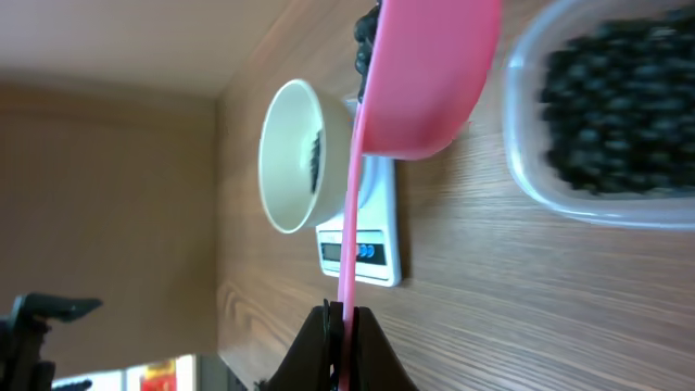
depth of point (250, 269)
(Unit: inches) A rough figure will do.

It's 32 inches away.

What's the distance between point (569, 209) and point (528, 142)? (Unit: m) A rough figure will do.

Straight line: 0.05 meters.

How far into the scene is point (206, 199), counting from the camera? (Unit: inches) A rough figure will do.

It's about 43 inches away.

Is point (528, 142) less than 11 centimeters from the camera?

Nope

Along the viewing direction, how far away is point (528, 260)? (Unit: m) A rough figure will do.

Point (528, 260) sits about 0.27 meters away.

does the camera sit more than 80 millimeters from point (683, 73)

Yep

